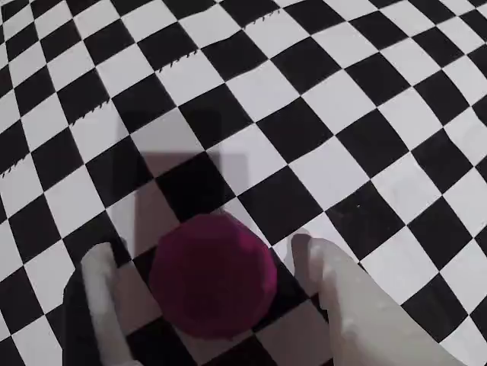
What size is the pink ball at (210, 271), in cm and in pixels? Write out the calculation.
Physical size ~ 3.1 cm
Endpoints: (186, 222), (241, 332)
Apparent size = sqrt((241 - 186)**2 + (332 - 222)**2) = 123 px
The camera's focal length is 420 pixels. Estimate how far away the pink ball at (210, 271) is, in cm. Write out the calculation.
Depth = focal length * physical size / apparent size = 420 * 3.1 / 123 = 10.6 cm
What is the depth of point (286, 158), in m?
0.14
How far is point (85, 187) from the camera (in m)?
0.13
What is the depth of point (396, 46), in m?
0.16
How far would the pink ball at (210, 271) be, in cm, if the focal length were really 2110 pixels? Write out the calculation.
Depth = focal length * physical size / apparent size = 2110 * 3.1 / 123 = 53.2 cm
